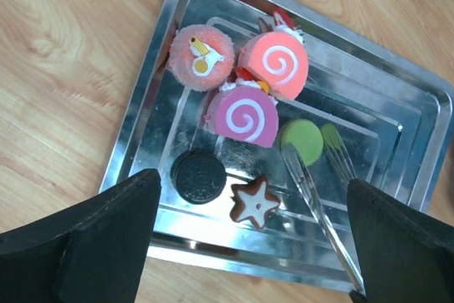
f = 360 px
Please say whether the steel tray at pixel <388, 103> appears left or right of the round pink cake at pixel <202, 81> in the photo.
Right.
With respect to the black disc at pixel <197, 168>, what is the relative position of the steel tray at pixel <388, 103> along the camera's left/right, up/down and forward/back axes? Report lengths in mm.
Right: 198 millimeters, up: 64 millimeters, forward: 80 millimeters.
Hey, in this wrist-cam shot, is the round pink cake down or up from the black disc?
Up.
